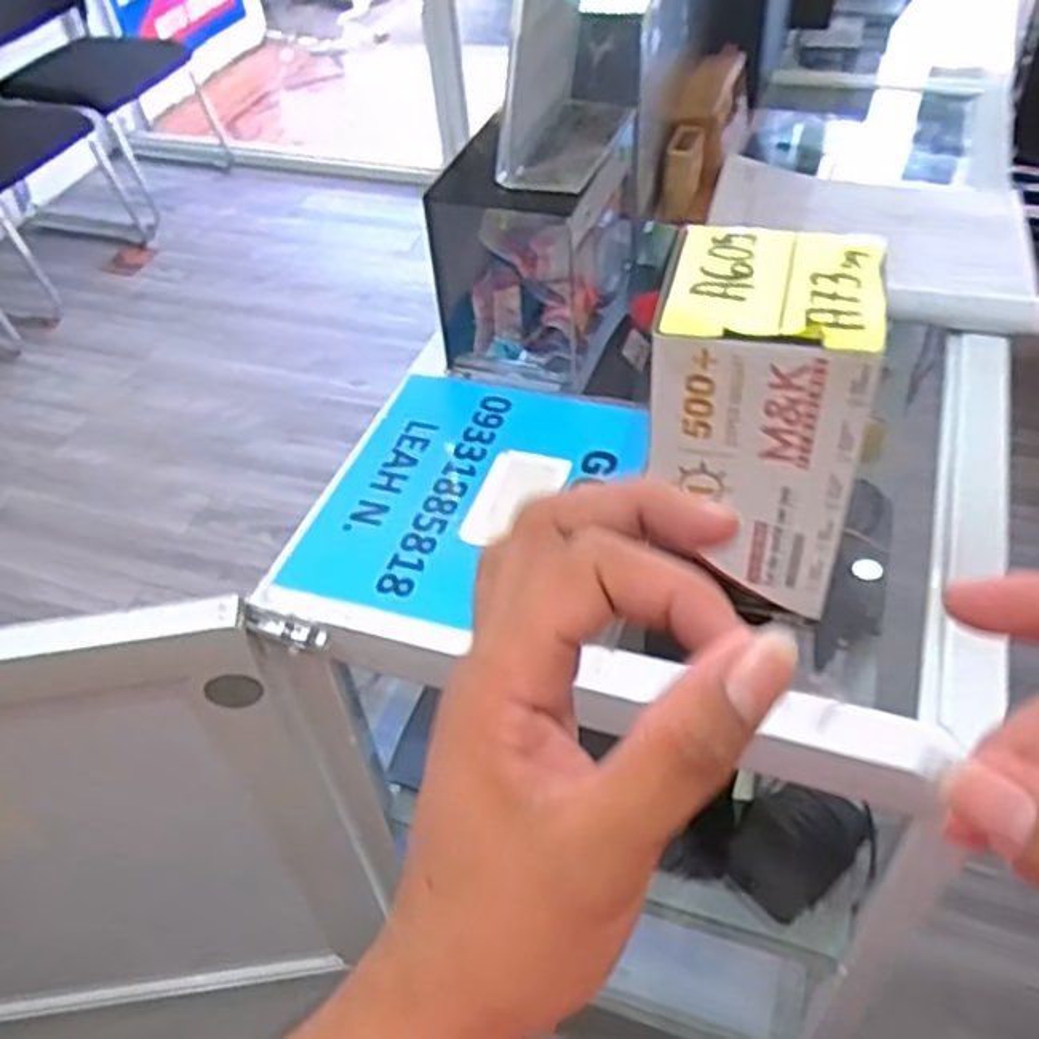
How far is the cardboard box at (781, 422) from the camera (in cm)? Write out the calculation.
Endpoints: (859, 234), (776, 610)
Physical size ~ 19.5 cm
Size in the image = sqrt((859 - 776)**2 + (610 - 234)**2) = 385 px
Focal length ~ 930 px
Distance from the camera = focal length * physical size / size in the image = 930 * 19.5 / 385 = 47.1 cm
